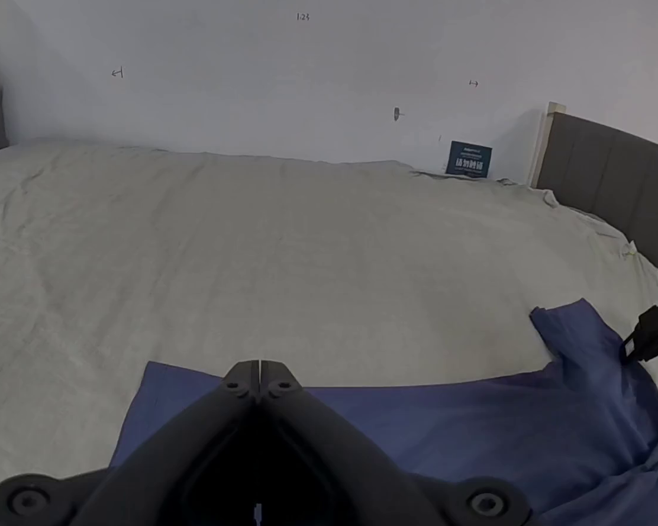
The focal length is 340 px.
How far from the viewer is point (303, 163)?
94.7cm

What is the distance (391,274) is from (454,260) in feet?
0.465

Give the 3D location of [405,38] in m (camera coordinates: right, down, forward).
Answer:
(0.281, -0.706, 0.914)

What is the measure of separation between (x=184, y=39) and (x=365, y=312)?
40.04 inches

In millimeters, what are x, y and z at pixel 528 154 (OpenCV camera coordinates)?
(796, -385, 1138)

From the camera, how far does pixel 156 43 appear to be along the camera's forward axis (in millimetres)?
835

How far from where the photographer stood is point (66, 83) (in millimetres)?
843

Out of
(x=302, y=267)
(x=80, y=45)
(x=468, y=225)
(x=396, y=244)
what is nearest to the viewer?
(x=302, y=267)

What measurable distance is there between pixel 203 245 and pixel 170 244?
52mm

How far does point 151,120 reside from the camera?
38.13 inches

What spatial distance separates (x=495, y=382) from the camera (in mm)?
338

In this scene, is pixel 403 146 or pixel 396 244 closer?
pixel 396 244

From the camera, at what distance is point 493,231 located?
67.6 centimetres

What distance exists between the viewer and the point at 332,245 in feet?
1.765

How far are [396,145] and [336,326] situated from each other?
2.899ft

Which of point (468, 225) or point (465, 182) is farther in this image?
point (465, 182)

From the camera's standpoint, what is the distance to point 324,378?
0.318 m

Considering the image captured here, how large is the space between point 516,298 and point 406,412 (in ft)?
0.952

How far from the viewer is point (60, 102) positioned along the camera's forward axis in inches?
34.49

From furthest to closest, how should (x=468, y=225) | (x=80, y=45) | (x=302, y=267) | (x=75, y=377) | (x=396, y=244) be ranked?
(x=80, y=45) → (x=468, y=225) → (x=396, y=244) → (x=302, y=267) → (x=75, y=377)

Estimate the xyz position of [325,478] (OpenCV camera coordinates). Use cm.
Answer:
(0.1, 4.7, 6.5)

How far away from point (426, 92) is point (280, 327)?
985mm

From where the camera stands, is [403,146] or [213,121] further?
[403,146]
